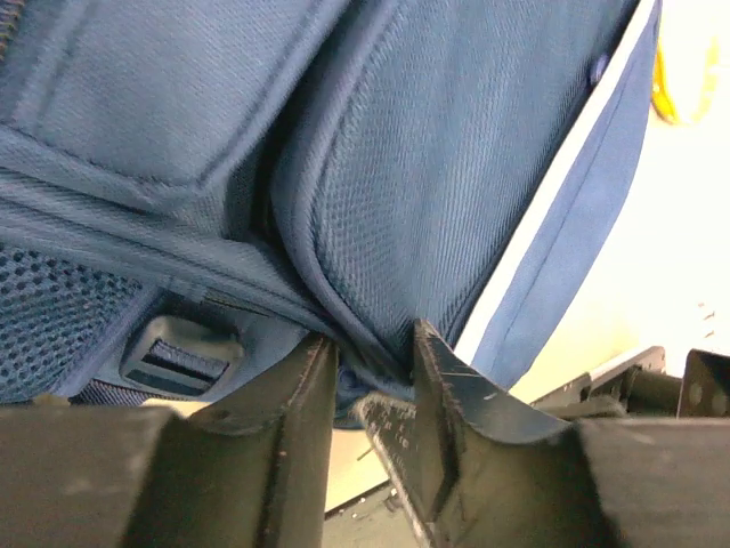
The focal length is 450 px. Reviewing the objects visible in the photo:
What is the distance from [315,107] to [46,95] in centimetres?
5.5

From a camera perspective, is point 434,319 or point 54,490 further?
point 434,319

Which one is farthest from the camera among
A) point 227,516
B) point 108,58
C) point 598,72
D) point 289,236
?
point 598,72

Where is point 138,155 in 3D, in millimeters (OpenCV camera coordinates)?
(-47, -24, 89)

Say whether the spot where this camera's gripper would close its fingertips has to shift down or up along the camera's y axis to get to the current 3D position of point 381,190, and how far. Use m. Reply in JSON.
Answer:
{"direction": "up", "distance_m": 0.043}

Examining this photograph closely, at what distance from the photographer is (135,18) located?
0.269ft

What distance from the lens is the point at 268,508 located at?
0.063 m

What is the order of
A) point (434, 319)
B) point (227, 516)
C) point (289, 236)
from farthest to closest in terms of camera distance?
1. point (434, 319)
2. point (289, 236)
3. point (227, 516)

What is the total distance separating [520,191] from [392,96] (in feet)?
0.269

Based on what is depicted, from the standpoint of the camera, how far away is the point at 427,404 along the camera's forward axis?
101mm

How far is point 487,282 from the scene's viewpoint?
0.166 metres

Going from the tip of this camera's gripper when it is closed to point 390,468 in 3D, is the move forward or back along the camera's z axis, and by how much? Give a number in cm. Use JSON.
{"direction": "forward", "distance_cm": 2.3}

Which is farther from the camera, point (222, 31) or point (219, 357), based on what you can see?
point (219, 357)

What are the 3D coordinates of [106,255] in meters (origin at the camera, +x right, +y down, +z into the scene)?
(-0.055, -0.004, 0.092)

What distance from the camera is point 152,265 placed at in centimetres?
9.7

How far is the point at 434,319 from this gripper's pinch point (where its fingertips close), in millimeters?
22

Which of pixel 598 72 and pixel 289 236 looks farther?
pixel 598 72

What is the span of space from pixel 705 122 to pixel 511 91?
2.120 ft

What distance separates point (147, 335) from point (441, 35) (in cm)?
11.9

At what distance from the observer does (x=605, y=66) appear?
0.692ft

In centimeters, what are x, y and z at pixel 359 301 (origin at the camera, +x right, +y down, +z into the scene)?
(-0.3, 0.8, 12.5)

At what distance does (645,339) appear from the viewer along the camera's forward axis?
1.804ft

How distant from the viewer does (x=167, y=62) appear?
3.40 inches

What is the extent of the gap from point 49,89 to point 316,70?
5.8 centimetres

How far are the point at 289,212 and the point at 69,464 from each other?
0.085m

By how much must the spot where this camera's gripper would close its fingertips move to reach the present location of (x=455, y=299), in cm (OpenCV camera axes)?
(3.0, -1.0, 1.2)

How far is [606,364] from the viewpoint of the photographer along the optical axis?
489 millimetres
